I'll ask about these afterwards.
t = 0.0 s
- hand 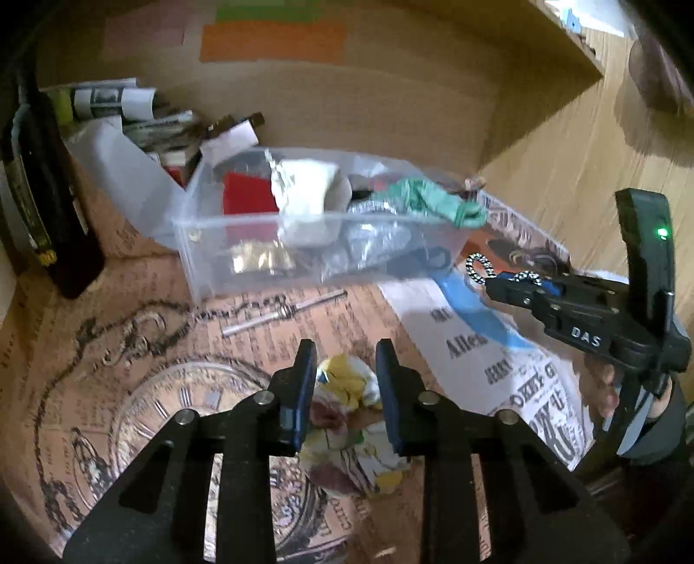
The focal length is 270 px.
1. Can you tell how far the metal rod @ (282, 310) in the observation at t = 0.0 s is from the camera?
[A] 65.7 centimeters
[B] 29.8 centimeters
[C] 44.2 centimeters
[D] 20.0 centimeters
[D]
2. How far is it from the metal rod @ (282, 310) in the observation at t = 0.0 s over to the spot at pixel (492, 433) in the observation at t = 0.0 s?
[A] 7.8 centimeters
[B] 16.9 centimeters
[B]
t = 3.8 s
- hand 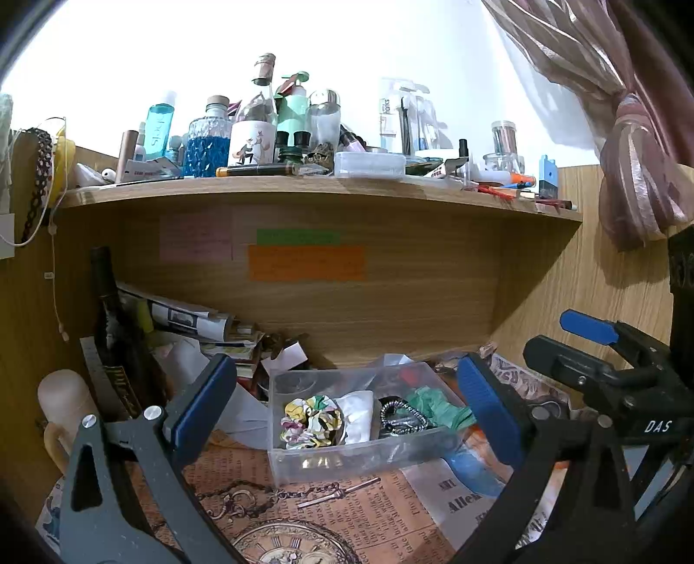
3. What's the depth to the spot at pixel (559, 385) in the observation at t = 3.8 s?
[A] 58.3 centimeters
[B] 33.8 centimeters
[B]
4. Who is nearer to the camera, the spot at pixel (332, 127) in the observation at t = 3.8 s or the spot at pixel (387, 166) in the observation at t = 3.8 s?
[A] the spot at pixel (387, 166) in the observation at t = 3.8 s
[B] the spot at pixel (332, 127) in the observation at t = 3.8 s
[A]
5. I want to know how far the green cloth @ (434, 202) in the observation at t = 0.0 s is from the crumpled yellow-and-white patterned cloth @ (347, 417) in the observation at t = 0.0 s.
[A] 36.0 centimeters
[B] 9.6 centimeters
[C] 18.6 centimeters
[C]
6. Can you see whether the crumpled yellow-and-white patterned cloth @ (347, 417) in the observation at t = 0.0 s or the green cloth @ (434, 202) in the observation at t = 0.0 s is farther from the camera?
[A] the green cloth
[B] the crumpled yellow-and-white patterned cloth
[A]
